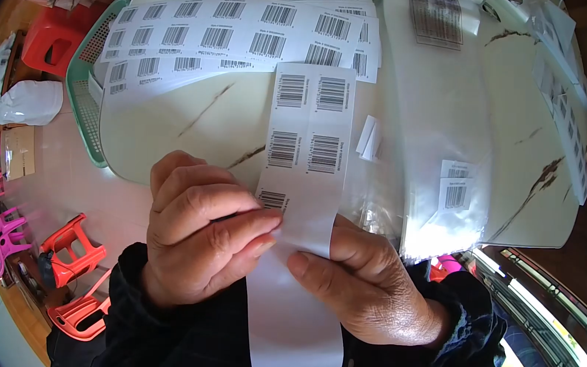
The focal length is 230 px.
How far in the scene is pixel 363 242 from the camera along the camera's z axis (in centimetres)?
12.8

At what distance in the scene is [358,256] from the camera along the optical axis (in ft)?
0.410

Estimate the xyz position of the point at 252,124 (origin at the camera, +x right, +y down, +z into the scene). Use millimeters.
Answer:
(-33, -47, 176)

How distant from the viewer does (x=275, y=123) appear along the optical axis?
16.7cm

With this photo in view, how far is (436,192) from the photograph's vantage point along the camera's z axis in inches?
6.23

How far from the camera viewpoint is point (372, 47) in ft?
0.501

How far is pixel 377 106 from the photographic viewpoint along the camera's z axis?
16.6cm

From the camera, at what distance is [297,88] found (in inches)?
6.35

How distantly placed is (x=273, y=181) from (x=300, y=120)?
0.160ft

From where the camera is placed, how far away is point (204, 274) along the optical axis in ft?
0.369

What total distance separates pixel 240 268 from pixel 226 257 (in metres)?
0.016

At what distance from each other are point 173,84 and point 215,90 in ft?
0.139

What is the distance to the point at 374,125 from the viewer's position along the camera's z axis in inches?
6.63

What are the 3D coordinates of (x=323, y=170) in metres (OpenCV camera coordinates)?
(0.021, -0.009, 0.158)

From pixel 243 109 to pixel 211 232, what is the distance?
0.104 metres

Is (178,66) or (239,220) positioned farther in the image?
(178,66)

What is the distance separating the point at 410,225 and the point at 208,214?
0.485ft

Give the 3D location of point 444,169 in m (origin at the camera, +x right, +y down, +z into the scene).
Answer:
(0.122, -0.012, 0.156)

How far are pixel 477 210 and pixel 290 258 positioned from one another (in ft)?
0.603
